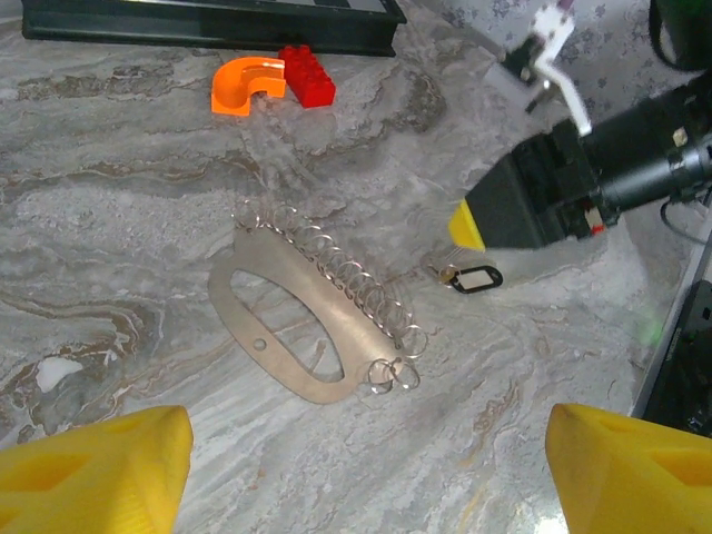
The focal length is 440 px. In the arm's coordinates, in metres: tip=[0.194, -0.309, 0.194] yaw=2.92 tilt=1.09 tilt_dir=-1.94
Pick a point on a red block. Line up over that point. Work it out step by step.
Red block: pixel (313, 86)
Where the gripper would land: (279, 518)
Gap right in the picture: about -0.014 m (measured parallel to the ground, though from here the point appears right of the landing spot)
Gap up in the picture: about 0.343 m
Picture right, in the arm's axes = (cos(yaw), sin(yaw)) = (cos(2.92), sin(2.92)) = (-0.976, 0.220)
Picture up, in the arm's axes = (-sin(yaw), cos(yaw)) = (-0.220, -0.976)
Move = gap right * picture right + gap up * picture up = -0.014 * (-0.976, 0.220) + 0.343 * (-0.220, -0.976) = (-0.062, -0.338) m
Goal = tip + move = (0.194, -0.309) + (-0.062, -0.338) = (0.132, -0.647) m
Distance to move = sqrt((-0.062)^2 + (-0.338)^2) = 0.344 m
Lined up to begin with (within 0.02 m)? 0.344 >= 0.02, so no
